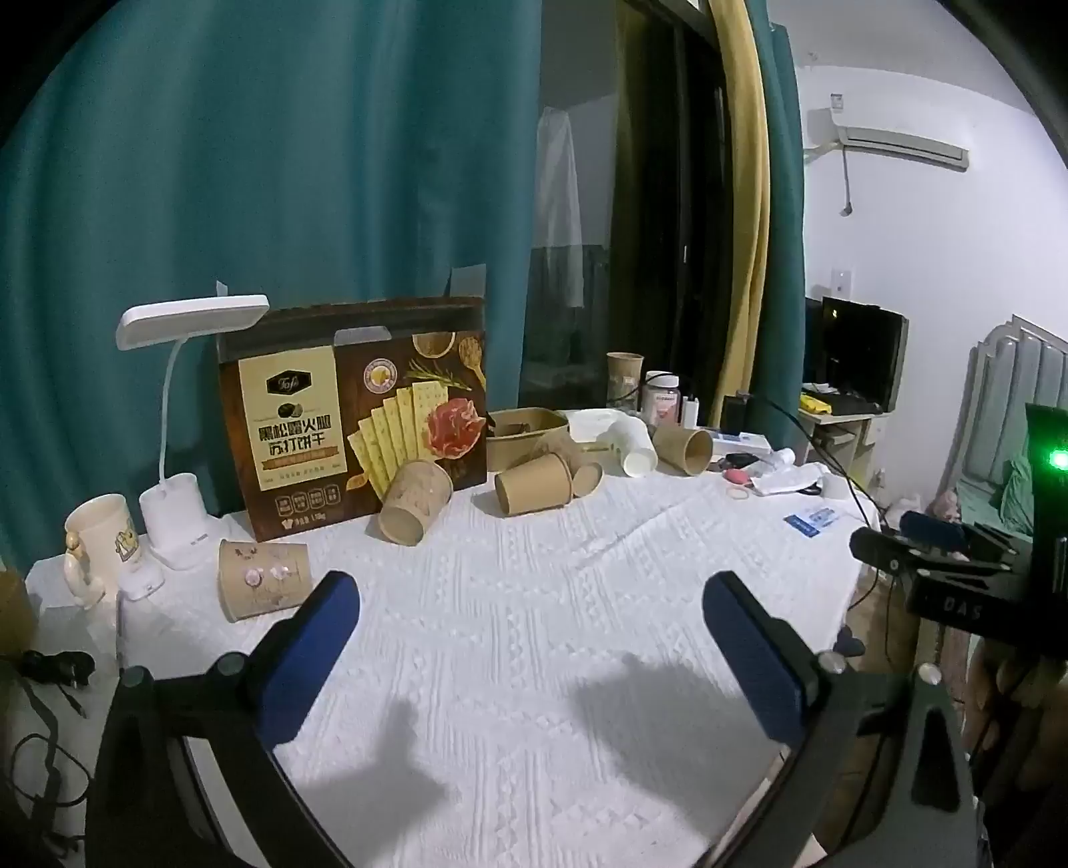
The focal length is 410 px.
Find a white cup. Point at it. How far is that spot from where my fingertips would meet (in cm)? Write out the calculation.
Where the fingertips would meet: at (528, 562), depth ≈ 13.1 cm
White cup: at (628, 435), depth ≈ 63.2 cm
Ahead = object depth - fingertip depth = 63.2 - 13.1 = 50.1 cm
Right of the fingertips ≈ 15.6 cm
Down from the fingertips ≈ -6.6 cm
Distance = sqrt(ahead^2 + right^2 + down^2) = sqrt(50.1^2 + 15.6^2 + (-6.6)^2) = 52.9 cm
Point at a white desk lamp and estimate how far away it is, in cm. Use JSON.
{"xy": [183, 535], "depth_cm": 36.4}
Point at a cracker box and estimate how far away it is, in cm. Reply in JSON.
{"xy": [335, 396], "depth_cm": 43.0}
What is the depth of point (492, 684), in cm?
28.0
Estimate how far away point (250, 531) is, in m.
0.43
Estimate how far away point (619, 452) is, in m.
0.64
